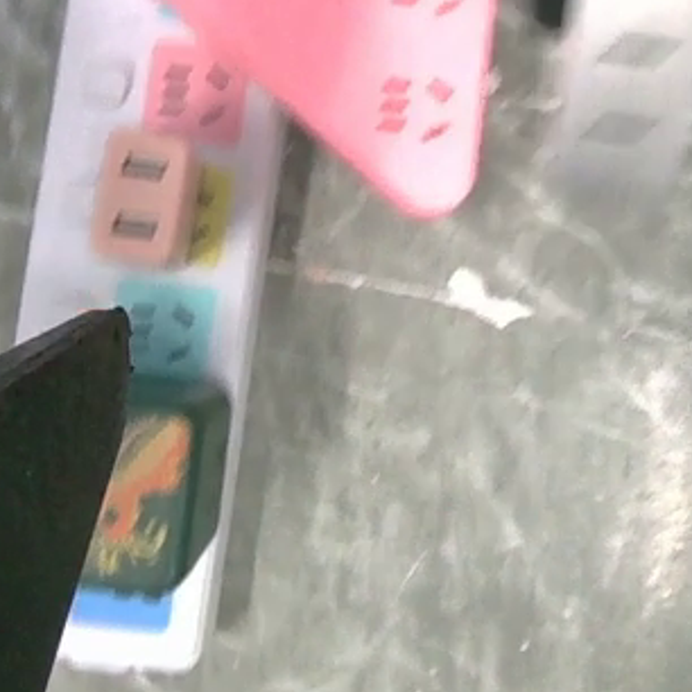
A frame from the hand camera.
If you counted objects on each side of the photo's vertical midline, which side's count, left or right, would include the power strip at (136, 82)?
left

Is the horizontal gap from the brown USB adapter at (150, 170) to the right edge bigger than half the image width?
yes

